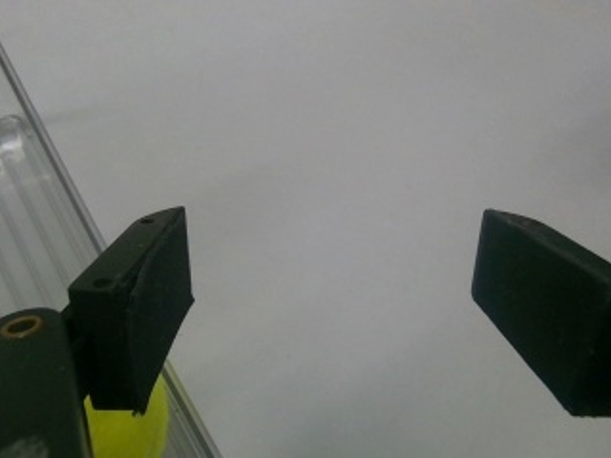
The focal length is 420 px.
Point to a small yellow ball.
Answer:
(125, 426)

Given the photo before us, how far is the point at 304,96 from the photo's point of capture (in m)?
0.274

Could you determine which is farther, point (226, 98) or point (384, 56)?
point (384, 56)

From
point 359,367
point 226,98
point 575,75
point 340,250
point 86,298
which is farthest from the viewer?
point 575,75

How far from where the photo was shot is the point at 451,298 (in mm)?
244

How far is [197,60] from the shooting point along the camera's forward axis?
263 mm

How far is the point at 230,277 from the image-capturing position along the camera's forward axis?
213mm

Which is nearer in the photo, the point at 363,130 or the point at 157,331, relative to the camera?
the point at 157,331

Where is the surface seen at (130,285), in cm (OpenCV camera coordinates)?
(-2.9, 0.9, 6.7)

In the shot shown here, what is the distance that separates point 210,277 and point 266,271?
0.029 meters

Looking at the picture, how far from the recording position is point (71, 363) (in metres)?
0.055

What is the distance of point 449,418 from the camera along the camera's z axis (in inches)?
8.47

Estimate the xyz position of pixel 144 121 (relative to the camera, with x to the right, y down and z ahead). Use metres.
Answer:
(-0.094, -0.063, 0.236)

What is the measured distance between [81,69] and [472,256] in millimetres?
262

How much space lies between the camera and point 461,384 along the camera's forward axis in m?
0.224

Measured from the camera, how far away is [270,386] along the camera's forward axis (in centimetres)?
19.7

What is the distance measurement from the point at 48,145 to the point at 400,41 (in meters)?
0.255

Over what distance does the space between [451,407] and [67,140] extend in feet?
0.819
